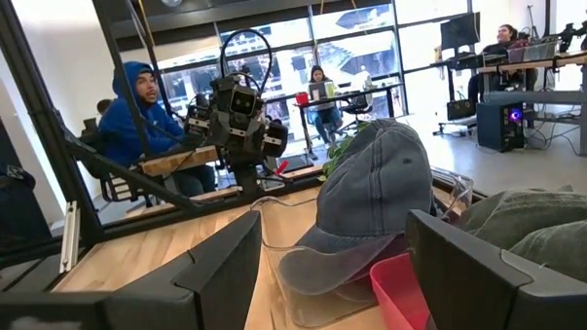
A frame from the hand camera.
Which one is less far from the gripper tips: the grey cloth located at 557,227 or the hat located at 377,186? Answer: That's the grey cloth.
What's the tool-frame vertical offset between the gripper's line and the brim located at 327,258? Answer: Just 15.2 cm down.
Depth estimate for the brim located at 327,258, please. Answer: That's 34.6 cm.
